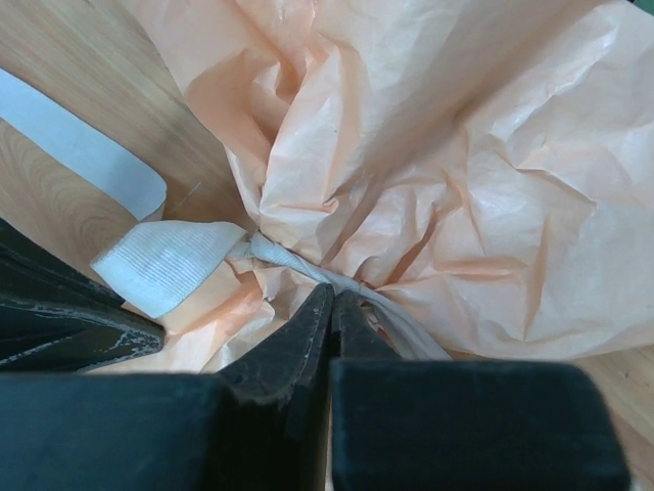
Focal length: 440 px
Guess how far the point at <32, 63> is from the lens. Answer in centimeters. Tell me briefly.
Looks like 24.2cm.
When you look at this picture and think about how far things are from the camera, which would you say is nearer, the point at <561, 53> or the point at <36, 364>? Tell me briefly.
Looks like the point at <561, 53>.
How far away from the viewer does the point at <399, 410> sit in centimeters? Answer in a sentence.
Its depth is about 3.2cm.
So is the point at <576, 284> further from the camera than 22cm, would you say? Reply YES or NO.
NO
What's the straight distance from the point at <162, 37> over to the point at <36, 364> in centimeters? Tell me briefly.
Roughly 12.5cm.
